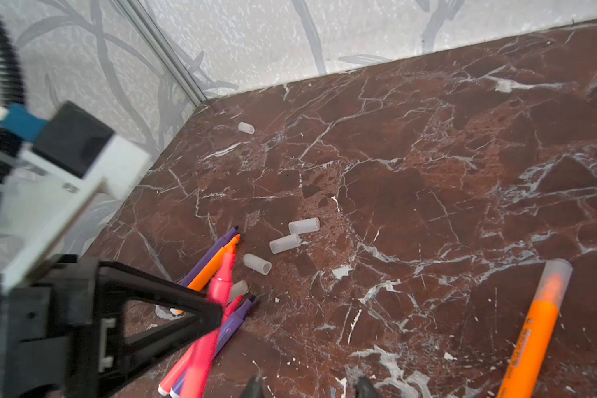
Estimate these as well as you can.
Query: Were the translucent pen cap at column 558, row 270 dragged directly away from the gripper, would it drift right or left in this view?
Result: right
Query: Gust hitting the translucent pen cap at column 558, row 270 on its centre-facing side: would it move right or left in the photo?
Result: right
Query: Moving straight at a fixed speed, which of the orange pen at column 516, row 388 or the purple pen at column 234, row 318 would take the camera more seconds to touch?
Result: the purple pen
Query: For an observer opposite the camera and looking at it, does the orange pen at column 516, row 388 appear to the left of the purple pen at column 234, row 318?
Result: yes
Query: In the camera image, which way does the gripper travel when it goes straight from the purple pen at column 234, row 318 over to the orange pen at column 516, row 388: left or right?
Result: right
